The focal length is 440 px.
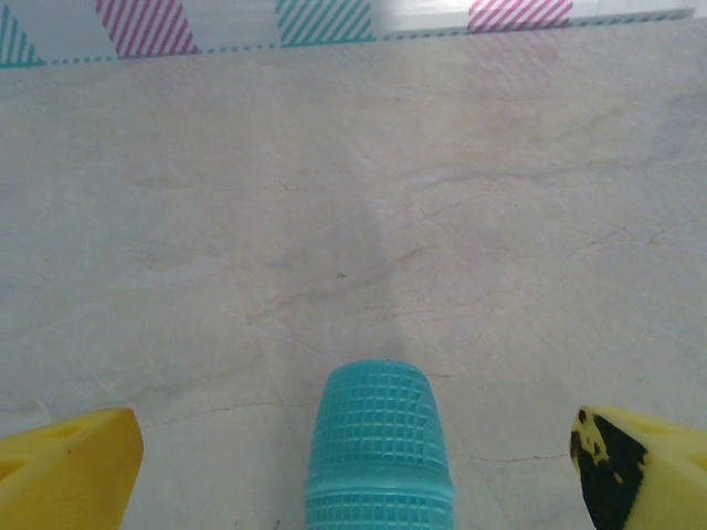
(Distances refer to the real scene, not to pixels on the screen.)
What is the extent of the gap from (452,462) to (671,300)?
123 mm

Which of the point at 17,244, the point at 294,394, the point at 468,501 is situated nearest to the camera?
the point at 468,501

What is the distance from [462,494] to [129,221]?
231 millimetres

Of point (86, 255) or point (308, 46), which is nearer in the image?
point (86, 255)

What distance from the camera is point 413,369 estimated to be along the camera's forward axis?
14.3 centimetres

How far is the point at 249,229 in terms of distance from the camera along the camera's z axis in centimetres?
24.6

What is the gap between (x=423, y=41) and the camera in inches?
14.63

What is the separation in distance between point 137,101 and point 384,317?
0.975 ft

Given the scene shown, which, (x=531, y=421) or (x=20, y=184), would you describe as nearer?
(x=531, y=421)

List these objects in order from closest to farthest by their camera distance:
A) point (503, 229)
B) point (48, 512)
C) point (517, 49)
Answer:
1. point (48, 512)
2. point (503, 229)
3. point (517, 49)

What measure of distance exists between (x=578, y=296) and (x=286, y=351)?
5.28 inches

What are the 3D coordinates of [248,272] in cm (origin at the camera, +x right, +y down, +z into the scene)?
(-5.2, 0.3, 22.6)

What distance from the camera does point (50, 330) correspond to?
0.704ft

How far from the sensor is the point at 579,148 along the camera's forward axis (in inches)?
10.30

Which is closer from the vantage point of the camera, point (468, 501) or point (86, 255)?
point (468, 501)

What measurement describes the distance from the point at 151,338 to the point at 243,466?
80mm

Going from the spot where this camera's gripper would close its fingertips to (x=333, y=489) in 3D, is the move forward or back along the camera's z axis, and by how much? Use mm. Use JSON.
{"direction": "forward", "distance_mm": 27}

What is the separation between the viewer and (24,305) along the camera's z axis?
0.227 metres

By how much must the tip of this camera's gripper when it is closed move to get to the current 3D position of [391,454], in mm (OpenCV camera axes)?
(11, 17, 27)

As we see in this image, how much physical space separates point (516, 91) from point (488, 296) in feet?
0.604

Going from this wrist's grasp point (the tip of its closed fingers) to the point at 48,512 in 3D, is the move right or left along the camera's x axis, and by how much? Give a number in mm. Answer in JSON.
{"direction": "left", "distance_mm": 48}

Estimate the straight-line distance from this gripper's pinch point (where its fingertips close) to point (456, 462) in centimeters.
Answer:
8.3

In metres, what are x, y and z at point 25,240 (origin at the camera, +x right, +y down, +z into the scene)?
(-0.195, -0.016, 0.260)

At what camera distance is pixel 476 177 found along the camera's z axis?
0.835 ft

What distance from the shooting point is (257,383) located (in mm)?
185

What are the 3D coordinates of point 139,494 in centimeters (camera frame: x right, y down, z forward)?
(-7.7, 8.5, 16.0)

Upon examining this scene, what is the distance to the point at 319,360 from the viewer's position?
0.621 feet
